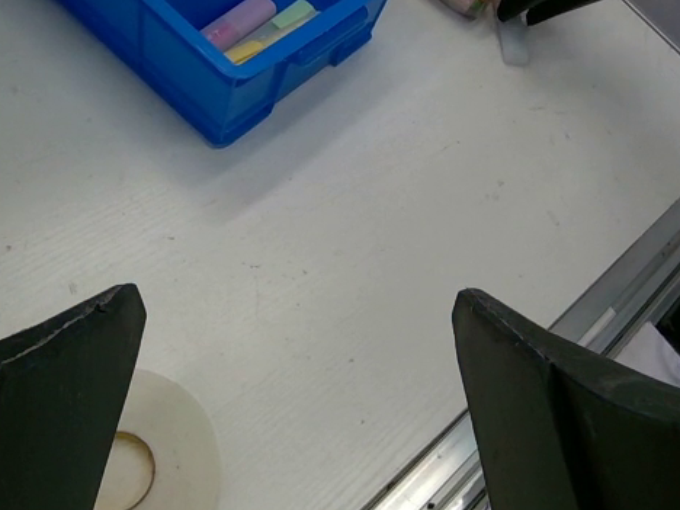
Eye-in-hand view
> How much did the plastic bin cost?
Can't tell from the photo.
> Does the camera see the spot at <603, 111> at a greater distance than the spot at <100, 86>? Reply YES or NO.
YES.
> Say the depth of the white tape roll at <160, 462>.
About 11.9 inches.
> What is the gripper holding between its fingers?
Nothing, the gripper is empty.
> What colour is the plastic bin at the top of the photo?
The plastic bin is blue.
